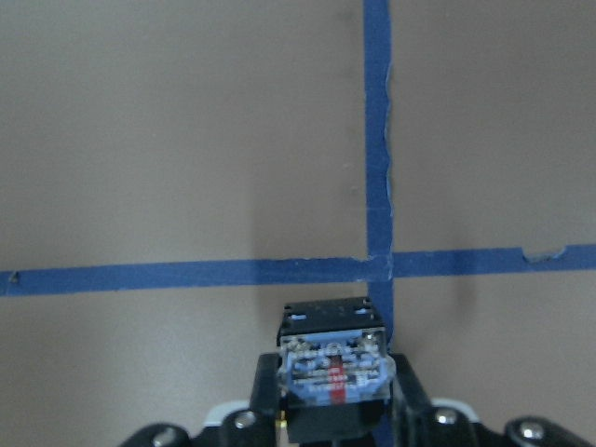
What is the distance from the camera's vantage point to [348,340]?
0.451ft

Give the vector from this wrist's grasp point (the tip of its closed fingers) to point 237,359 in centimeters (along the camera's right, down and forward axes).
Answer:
(-3.6, -0.6, 0.7)

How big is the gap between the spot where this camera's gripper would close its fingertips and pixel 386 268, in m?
0.046

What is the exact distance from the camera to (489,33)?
0.512 ft

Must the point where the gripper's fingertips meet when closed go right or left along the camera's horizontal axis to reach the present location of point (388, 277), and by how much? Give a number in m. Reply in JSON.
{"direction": "right", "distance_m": 0.022}

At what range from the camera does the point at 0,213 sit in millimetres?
163

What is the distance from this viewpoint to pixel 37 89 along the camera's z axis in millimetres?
159

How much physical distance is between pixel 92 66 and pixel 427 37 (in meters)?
0.122

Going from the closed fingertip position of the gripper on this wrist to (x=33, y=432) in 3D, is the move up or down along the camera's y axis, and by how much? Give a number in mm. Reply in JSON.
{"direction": "down", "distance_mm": 25}

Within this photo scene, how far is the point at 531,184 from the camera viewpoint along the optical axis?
0.161 meters

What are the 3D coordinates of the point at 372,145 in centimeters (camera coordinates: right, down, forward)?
(2.7, -2.9, 16.0)

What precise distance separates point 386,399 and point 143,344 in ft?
0.306

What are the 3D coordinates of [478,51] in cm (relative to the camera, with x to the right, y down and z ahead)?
(6.5, -6.3, 15.7)

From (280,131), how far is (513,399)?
13.7 centimetres

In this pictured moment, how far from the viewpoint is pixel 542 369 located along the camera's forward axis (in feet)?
0.550

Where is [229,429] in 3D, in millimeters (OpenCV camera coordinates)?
(-18, 52, 109)

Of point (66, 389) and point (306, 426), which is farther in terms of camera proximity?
point (66, 389)

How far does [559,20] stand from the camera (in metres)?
0.156

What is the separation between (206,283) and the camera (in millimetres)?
165

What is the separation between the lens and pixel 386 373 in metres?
0.134

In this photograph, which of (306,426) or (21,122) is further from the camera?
(21,122)

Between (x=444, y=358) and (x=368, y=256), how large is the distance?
1.97 inches

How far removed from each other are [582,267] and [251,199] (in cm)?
12.8

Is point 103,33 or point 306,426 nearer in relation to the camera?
point 306,426

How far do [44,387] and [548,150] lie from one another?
213mm
